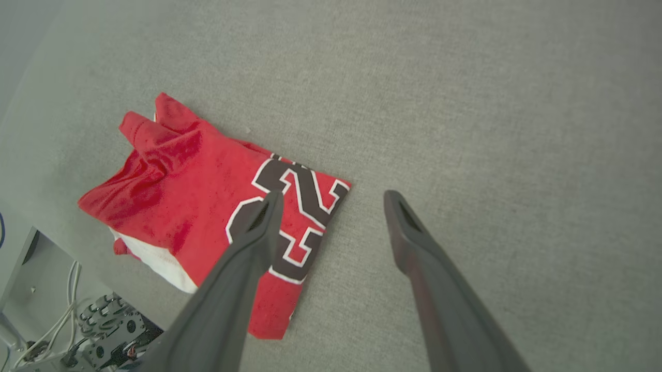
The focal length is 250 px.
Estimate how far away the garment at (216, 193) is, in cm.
23.1
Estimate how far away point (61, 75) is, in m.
0.380
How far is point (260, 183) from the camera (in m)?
0.201
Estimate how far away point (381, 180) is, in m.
0.211
